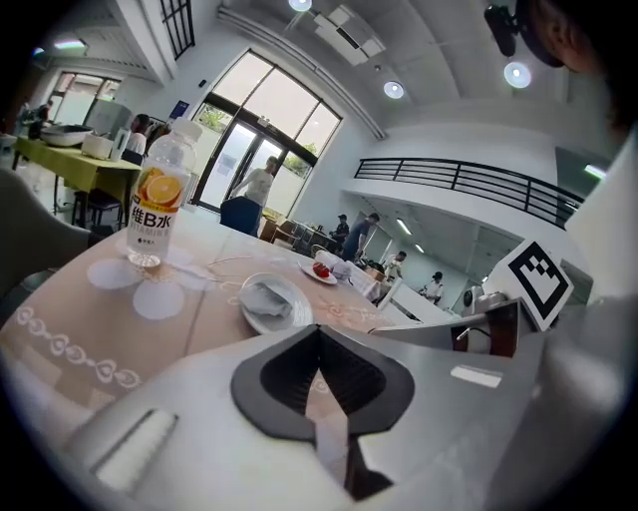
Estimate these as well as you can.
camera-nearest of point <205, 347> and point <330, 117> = point <205, 347>
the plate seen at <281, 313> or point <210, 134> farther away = point <210, 134>
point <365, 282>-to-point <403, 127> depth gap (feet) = 6
